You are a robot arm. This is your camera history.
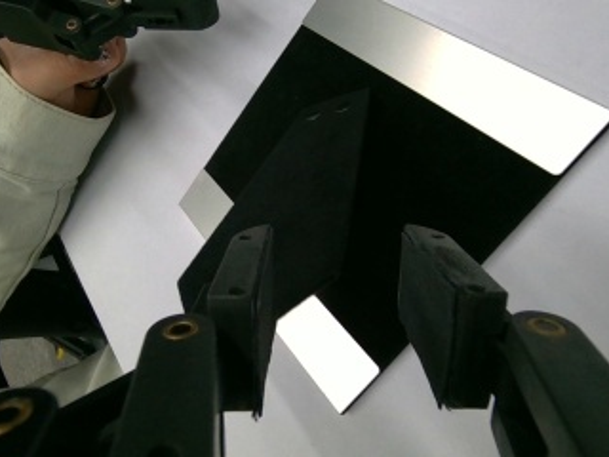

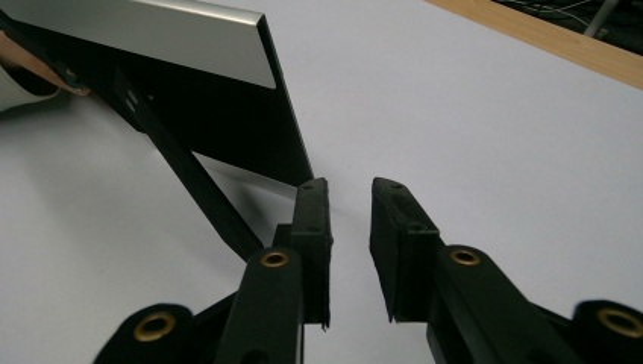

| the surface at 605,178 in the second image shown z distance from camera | 0.25 meters |
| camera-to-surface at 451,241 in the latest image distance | 0.23 meters |
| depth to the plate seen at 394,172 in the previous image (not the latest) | 0.19 meters |
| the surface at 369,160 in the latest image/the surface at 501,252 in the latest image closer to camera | the surface at 501,252 in the latest image |
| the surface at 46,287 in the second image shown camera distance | 0.22 meters |
